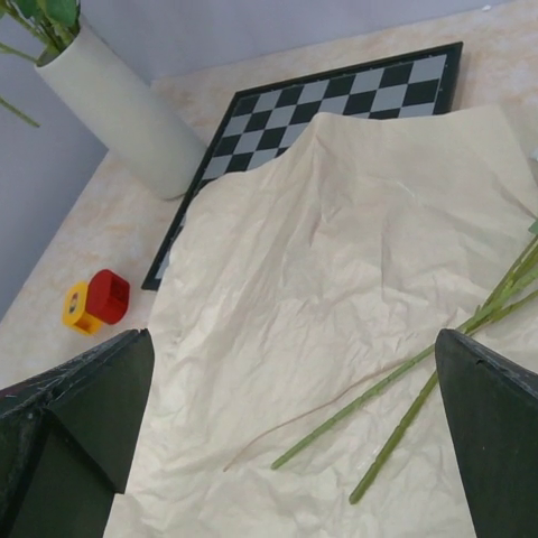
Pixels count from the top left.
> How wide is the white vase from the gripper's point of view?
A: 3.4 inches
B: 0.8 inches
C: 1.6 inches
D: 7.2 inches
A
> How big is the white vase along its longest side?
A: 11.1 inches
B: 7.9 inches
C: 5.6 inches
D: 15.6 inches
B
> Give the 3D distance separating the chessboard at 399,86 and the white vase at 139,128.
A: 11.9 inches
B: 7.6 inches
A
